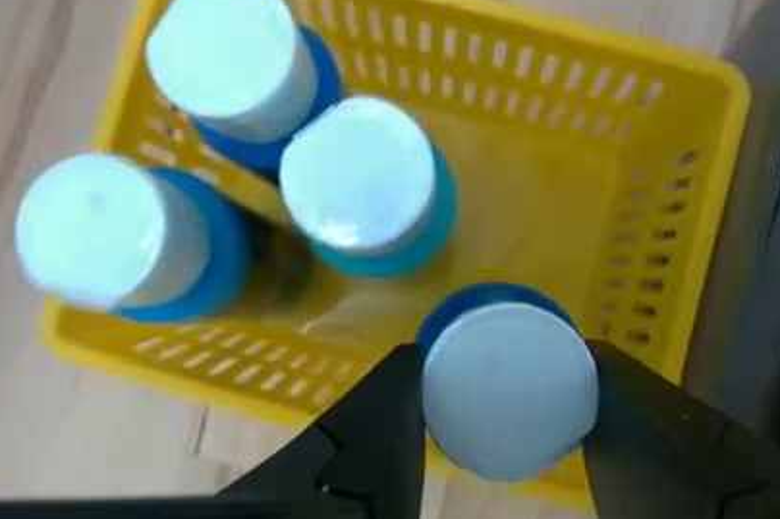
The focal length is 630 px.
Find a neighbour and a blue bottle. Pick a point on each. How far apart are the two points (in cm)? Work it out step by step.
Neighbour: pixel (360, 186), depth ≈ 10.8 cm
Blue bottle: pixel (504, 377), depth ≈ 9.3 cm
Gap in the image plane ≈ 3.8 cm
Depth gap = 10.8 − 9.3 = 1.5 cm
Distance = √(gap in the image plane² + depth gap²) = √(3.8² + 1.5²) = 4.1 cm
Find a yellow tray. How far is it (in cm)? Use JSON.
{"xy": [678, 128], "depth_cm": 16.9}
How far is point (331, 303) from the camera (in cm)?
20.5
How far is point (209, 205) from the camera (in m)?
0.130
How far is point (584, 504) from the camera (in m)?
0.145
